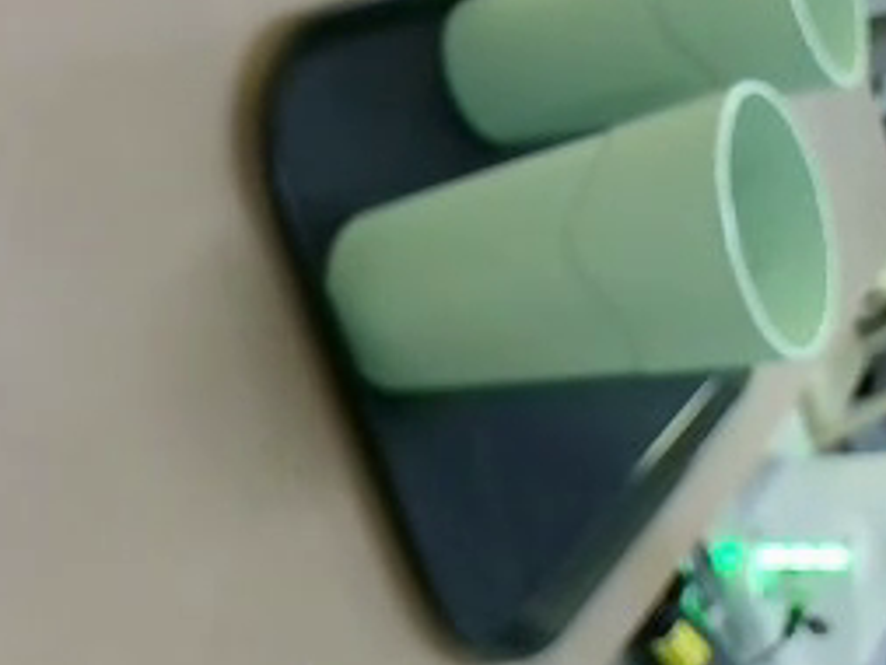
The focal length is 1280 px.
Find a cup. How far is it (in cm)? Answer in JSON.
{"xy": [656, 246], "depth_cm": 36.7}
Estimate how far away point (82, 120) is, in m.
0.36
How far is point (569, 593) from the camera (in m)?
0.52
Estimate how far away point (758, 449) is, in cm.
73.5
